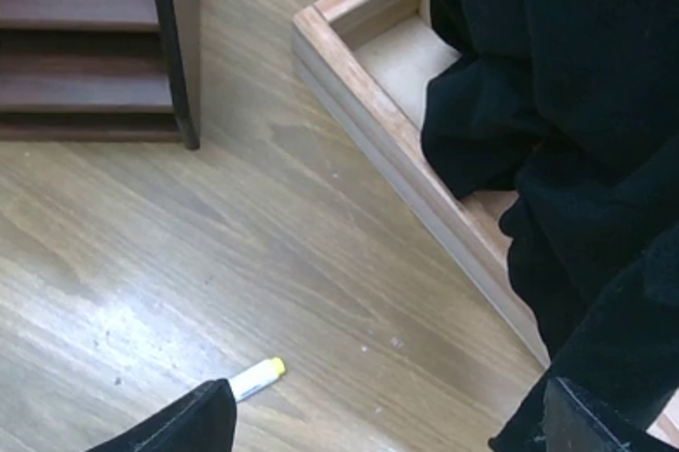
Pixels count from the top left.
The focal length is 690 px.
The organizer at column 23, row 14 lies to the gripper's left.
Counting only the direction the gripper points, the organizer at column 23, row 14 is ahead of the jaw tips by 9.9 in.
